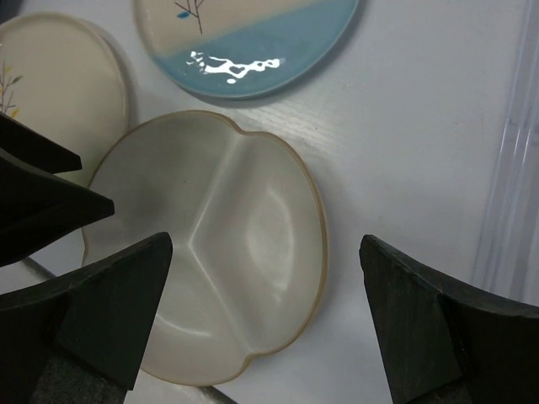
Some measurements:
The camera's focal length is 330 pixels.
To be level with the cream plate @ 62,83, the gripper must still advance 212 millimetres.
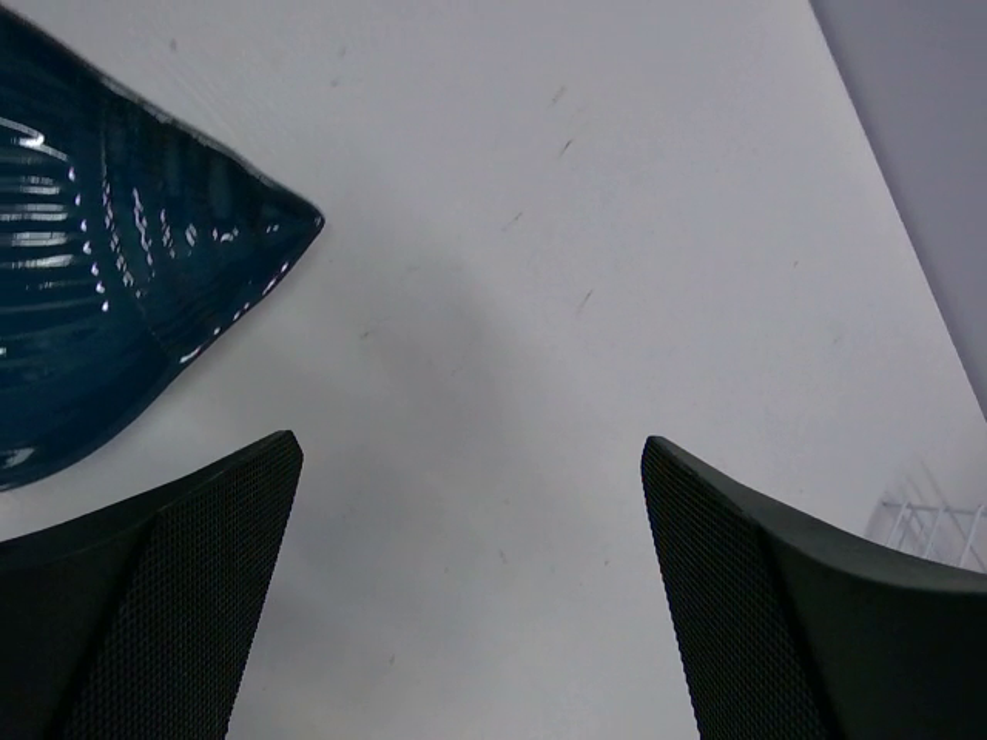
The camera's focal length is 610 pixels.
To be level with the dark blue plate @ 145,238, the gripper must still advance 99 millimetres.
